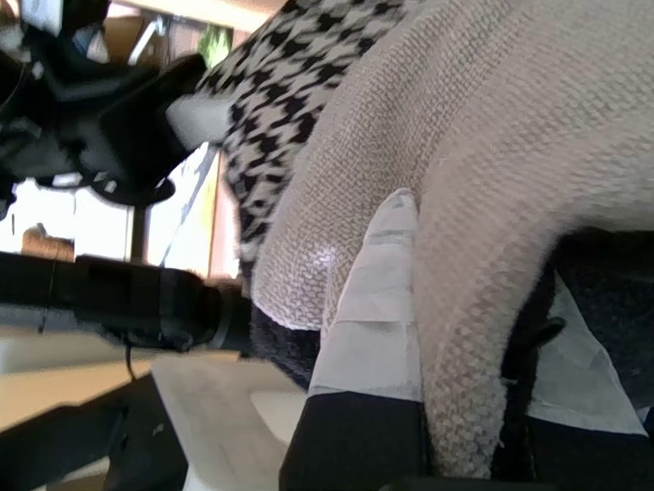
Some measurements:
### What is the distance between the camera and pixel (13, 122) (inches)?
Estimated at 14.4 in.

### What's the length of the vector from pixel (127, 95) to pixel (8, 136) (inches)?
Somewhere around 3.5 in.

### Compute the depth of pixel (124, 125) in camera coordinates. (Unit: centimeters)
I'd estimate 34.3 cm.

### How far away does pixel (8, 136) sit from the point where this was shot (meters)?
The depth is 0.371 m.

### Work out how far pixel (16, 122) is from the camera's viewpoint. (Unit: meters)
The camera is 0.366 m from pixel (16, 122).

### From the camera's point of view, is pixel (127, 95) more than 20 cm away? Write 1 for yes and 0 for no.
1

